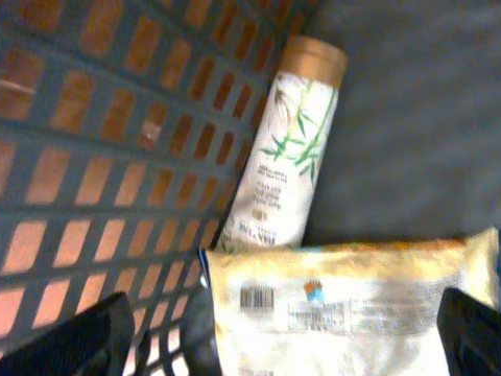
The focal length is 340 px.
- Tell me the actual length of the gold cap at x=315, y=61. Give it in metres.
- 0.047 metres.
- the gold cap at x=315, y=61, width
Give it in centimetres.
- 2.7 centimetres.
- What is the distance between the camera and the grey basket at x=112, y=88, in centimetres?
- 15.7 centimetres.
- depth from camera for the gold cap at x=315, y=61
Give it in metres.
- 0.236 metres.
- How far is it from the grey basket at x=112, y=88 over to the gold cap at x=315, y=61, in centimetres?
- 13.5 centimetres.
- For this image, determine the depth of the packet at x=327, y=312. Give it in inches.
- 9.5 inches.
